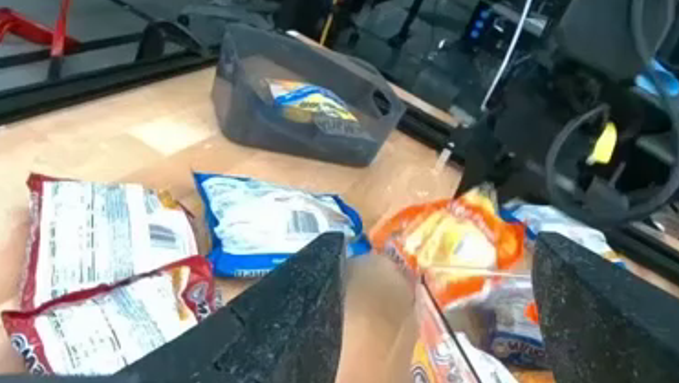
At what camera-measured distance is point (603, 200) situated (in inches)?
16.39

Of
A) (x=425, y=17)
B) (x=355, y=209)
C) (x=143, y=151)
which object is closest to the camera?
(x=143, y=151)

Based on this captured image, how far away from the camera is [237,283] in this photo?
0.445m

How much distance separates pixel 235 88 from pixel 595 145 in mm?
364

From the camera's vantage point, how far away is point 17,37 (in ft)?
7.373

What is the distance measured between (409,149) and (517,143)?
38.0cm

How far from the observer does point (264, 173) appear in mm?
588

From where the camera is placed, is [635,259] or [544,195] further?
[635,259]

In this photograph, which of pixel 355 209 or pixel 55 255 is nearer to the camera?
pixel 55 255

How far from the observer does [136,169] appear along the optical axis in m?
0.508

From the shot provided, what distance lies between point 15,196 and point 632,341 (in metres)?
0.442

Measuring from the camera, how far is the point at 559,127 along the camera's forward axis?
0.390m

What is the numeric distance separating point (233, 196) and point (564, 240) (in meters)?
0.402

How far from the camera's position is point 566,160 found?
1.284 ft

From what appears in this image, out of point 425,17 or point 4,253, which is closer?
point 4,253

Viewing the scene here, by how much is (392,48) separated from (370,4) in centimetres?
29.0

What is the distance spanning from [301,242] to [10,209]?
0.664 ft

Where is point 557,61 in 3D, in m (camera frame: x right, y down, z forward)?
(0.152, -0.091, 0.399)

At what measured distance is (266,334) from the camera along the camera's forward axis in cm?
6.9

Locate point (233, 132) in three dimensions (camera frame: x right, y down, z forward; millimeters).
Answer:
(-108, -61, 613)

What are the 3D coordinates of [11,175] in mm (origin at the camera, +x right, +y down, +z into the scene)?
(-237, -13, 445)

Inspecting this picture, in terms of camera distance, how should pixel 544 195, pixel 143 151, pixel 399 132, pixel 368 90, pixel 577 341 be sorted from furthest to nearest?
pixel 399 132 > pixel 368 90 > pixel 143 151 > pixel 544 195 > pixel 577 341

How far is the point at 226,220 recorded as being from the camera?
0.455 metres
